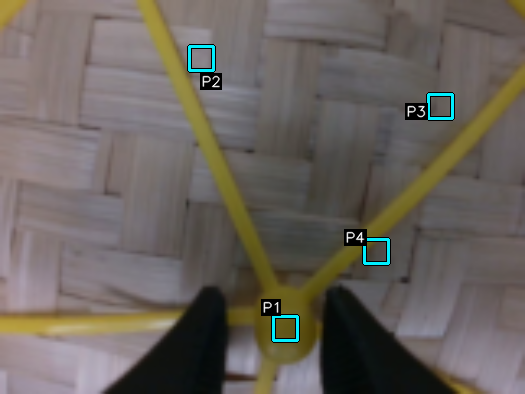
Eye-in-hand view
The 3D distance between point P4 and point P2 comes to 6 cm.
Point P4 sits 12 cm from the camera.
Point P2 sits 11 cm from the camera.
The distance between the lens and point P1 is 11 cm.
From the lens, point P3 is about 12 cm away.
